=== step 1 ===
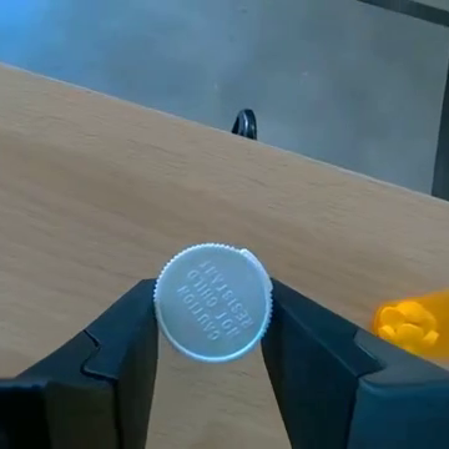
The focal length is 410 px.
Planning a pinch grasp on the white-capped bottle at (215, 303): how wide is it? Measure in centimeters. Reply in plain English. Best guess: 2.7 cm.
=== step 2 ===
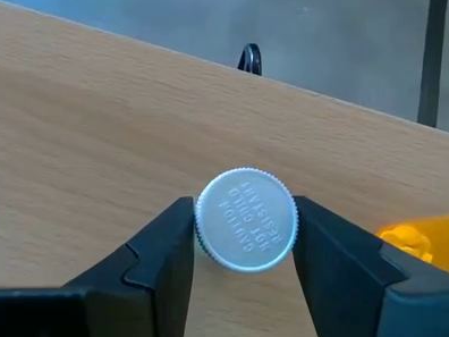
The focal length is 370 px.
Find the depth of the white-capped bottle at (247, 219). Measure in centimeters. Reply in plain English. Its depth is about 9.2 cm.
